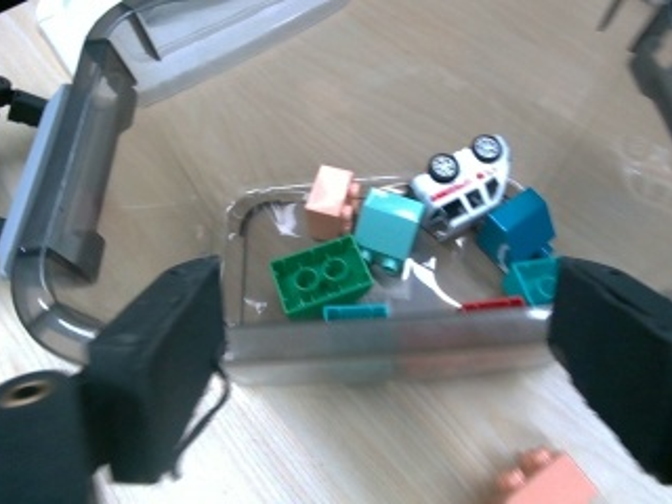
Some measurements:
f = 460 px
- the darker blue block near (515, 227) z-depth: 0.244 meters.
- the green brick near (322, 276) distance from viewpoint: 0.244 meters.
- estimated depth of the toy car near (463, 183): 0.244 meters.
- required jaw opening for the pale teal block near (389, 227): 0.033 meters.
